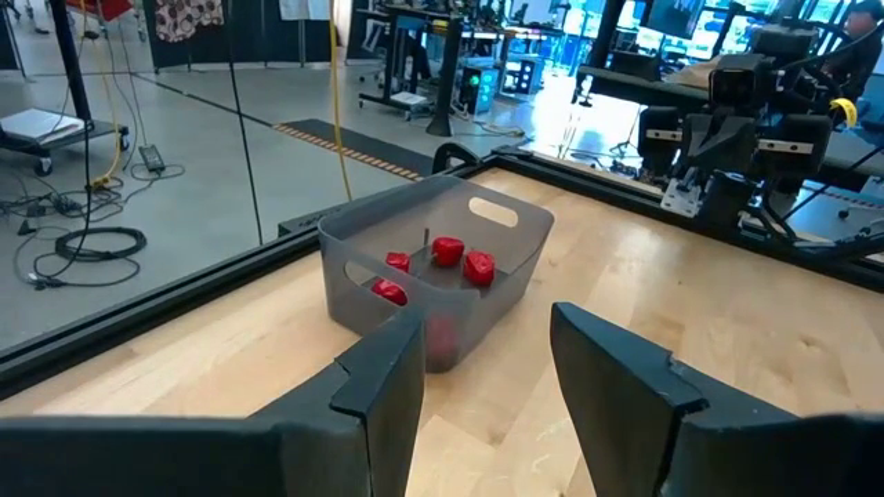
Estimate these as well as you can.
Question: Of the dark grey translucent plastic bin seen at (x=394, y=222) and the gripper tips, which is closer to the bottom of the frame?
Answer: the gripper tips

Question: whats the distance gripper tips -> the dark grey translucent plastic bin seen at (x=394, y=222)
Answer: 33.6 cm

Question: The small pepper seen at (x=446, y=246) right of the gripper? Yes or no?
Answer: no

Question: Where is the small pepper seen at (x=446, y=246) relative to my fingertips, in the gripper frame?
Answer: 1.0 cm left, 9.4 cm down, 33.4 cm forward

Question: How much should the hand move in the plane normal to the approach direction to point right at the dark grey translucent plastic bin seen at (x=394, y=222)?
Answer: 6.1 cm left, 6.6 cm down

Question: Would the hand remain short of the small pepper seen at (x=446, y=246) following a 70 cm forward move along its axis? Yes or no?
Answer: no

